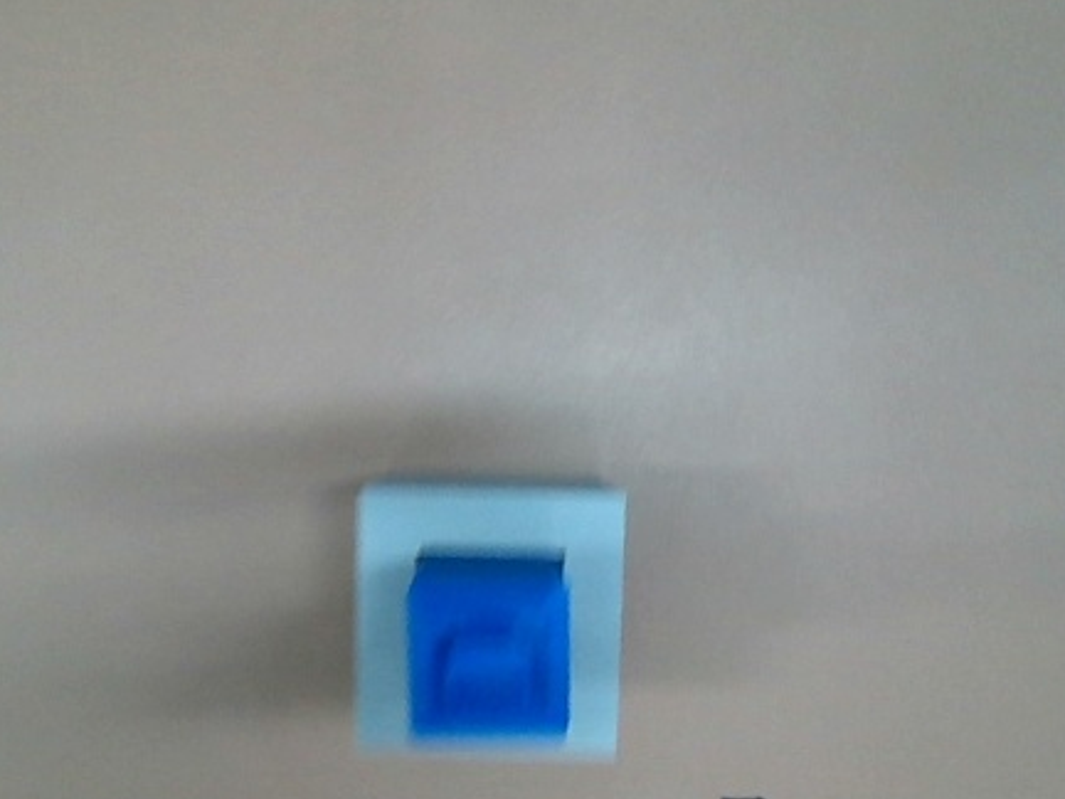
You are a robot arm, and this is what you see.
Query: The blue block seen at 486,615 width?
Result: about 4.9 centimetres
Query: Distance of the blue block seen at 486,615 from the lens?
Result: about 29.4 centimetres
